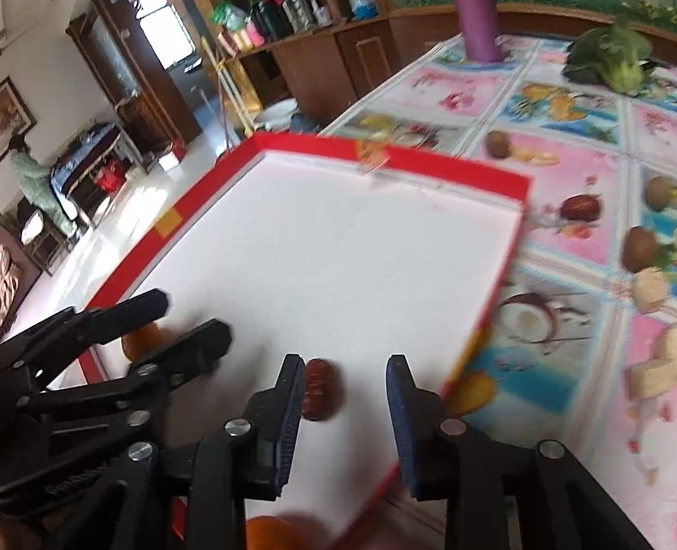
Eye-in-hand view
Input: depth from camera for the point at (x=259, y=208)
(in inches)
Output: 10.6
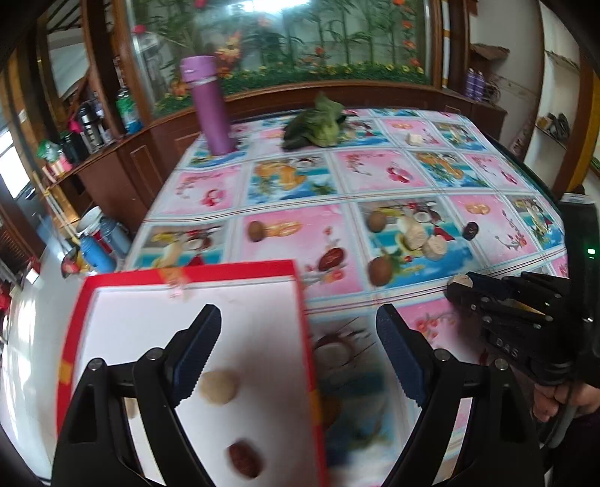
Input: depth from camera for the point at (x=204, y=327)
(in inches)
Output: 3.6
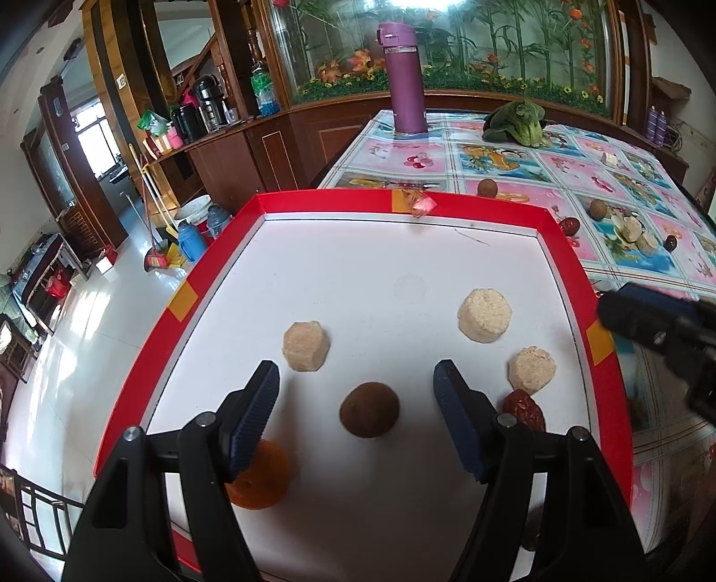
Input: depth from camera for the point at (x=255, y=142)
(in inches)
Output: 45.8
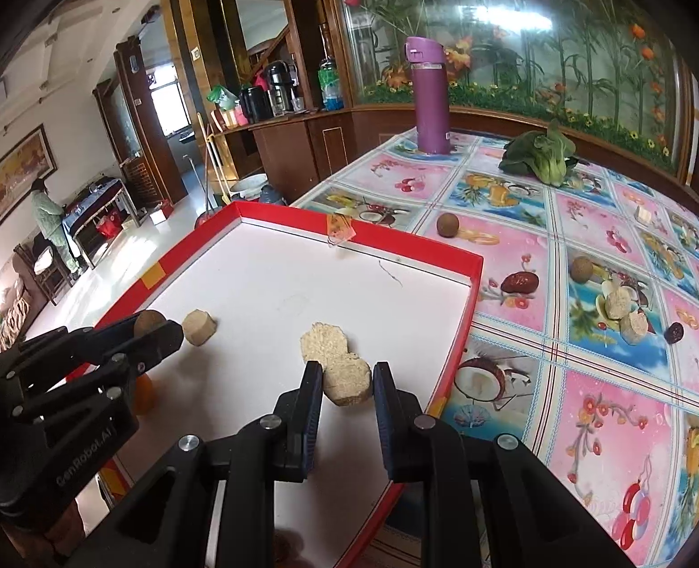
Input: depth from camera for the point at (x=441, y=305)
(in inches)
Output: 7.3
